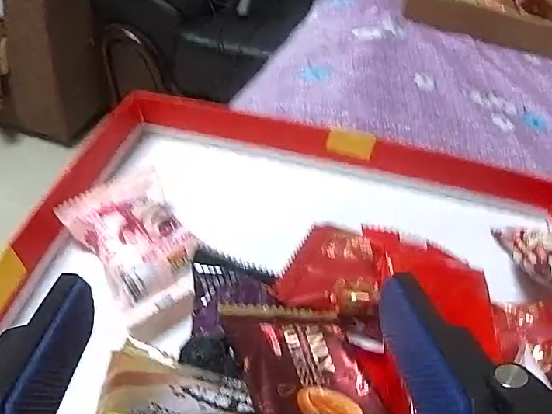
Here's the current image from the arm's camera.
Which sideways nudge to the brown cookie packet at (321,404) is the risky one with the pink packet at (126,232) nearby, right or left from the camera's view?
left
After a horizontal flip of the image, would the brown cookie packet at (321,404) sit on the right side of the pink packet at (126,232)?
no
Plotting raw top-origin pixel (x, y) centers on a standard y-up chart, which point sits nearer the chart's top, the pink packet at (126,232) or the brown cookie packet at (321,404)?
the brown cookie packet
